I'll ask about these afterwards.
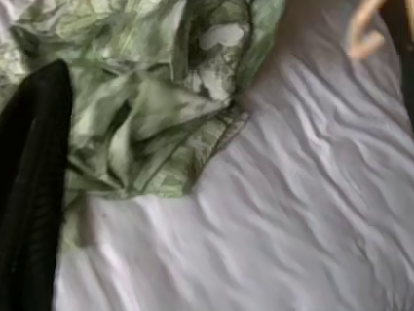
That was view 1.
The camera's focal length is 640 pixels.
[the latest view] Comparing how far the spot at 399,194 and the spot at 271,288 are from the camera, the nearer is the spot at 271,288.
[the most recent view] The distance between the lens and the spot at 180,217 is 0.712 m.
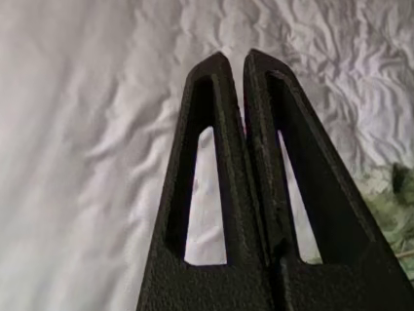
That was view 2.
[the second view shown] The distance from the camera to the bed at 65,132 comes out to 0.776 m.
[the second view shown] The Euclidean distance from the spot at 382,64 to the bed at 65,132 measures 0.568 m.
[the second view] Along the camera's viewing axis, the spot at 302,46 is 1.029 m out.
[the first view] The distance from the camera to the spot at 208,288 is 0.702 m.
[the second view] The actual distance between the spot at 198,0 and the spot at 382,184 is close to 0.402 m.
